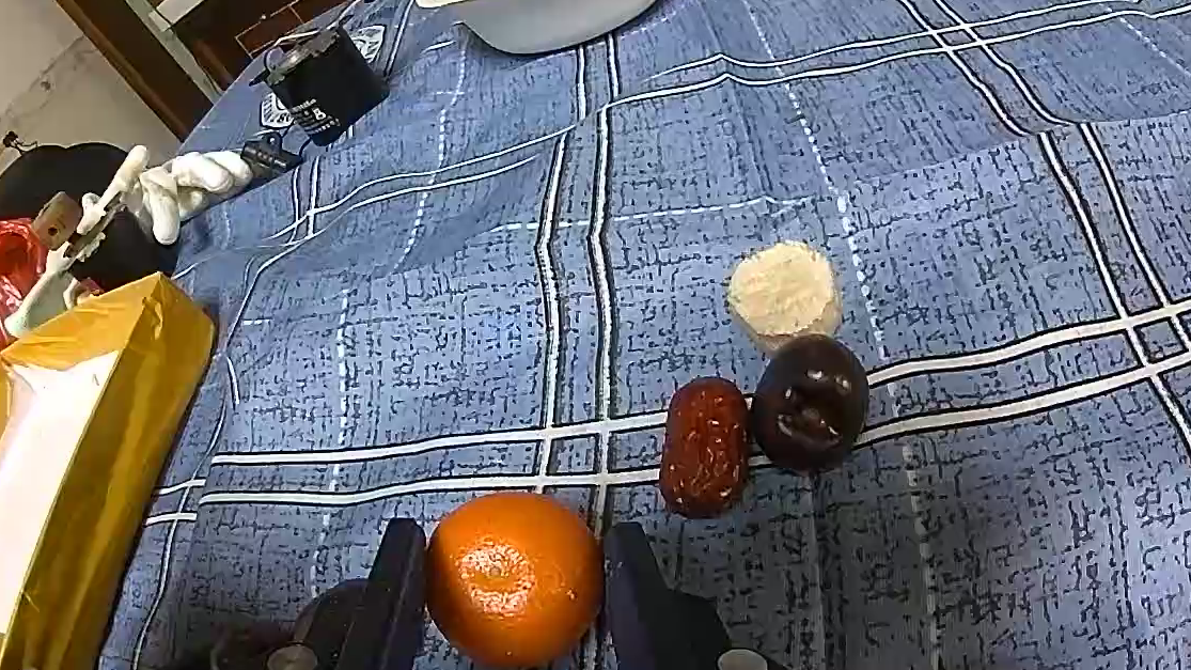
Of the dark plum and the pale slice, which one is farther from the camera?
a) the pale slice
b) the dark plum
a)
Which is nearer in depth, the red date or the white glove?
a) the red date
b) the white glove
a)
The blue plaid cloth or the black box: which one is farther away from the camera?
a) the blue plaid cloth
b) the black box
b)
